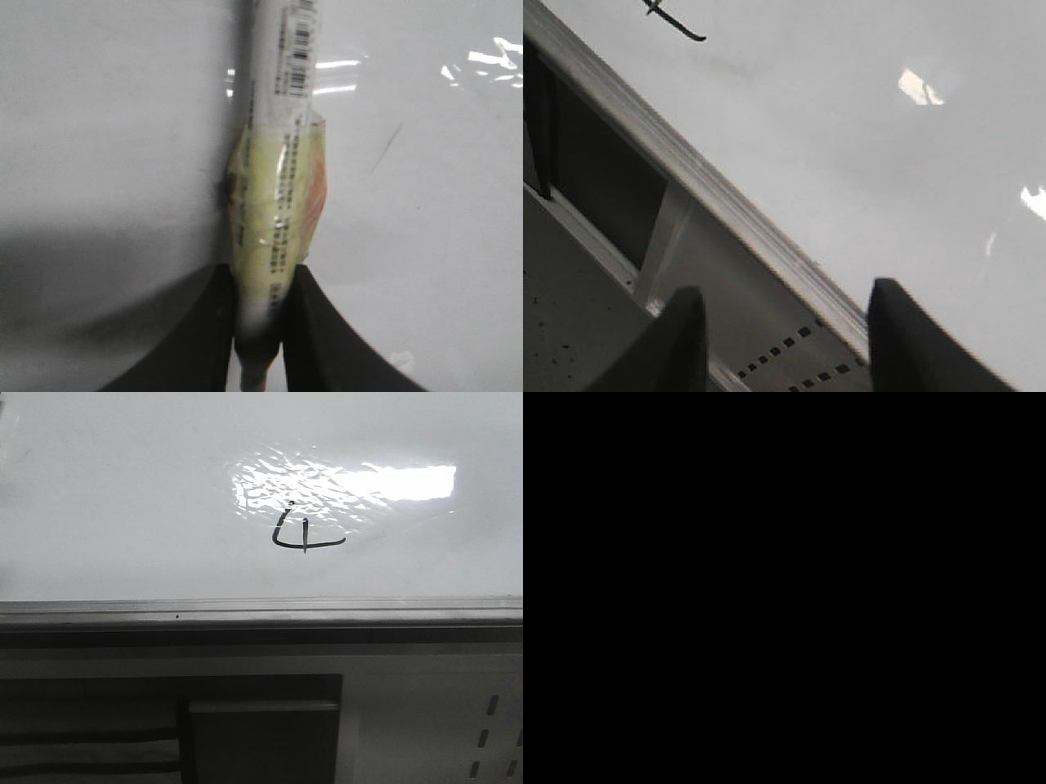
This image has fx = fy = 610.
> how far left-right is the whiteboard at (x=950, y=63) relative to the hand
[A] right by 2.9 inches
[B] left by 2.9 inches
[A]
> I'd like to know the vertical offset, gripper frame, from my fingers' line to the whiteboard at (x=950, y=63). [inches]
up by 0.6 inches
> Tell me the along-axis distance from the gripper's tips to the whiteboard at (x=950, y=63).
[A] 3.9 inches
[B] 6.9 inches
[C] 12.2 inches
[B]
